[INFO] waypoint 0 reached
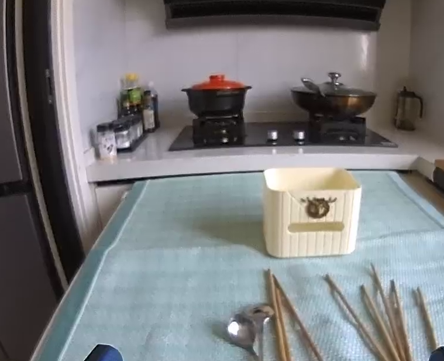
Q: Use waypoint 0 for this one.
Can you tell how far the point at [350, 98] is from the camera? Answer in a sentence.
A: I'd estimate 115.0 cm.
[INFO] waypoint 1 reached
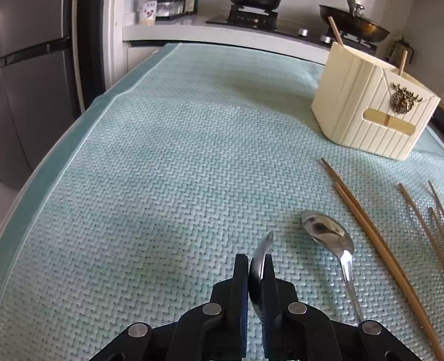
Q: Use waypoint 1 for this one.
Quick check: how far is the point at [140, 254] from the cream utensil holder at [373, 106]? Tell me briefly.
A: Close to 30.3 cm.
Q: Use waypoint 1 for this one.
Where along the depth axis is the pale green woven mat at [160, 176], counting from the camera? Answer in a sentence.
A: The camera is 21.8 cm from the pale green woven mat at [160, 176].
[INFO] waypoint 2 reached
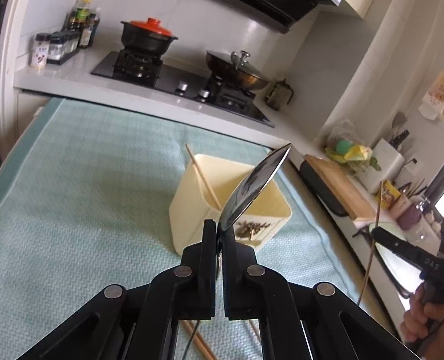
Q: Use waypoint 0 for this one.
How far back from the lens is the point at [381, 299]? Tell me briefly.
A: About 47.3 cm from the camera.
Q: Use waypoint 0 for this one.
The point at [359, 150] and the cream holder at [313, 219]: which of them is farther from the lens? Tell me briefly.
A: The point at [359, 150], by depth.
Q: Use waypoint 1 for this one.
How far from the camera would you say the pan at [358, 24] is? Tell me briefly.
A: Estimated at 65.0 cm.
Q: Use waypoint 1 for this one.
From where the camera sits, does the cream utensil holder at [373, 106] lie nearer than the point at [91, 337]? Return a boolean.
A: False
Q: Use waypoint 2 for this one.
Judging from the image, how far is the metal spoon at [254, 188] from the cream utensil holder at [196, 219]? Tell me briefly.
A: Roughly 20.7 cm.
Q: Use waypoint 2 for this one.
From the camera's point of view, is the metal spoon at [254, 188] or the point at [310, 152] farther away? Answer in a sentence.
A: It would be the point at [310, 152].
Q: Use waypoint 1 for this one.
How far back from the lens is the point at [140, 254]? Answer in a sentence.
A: It's 16.0 cm away.
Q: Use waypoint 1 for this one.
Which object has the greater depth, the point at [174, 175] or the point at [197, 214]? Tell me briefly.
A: Looks like the point at [174, 175].
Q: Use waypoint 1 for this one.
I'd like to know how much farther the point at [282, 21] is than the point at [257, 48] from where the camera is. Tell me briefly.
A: About 37.0 cm.
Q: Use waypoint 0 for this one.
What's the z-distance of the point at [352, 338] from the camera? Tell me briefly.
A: 40.4 cm from the camera.
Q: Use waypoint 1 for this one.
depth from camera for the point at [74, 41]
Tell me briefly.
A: Estimated at 55.5 cm.
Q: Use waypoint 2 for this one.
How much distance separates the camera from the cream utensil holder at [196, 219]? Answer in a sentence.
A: It's about 30.2 cm away.
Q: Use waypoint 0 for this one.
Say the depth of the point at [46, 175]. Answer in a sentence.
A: It's roughly 99.3 cm from the lens.
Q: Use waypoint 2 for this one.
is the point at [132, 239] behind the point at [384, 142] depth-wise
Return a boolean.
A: False
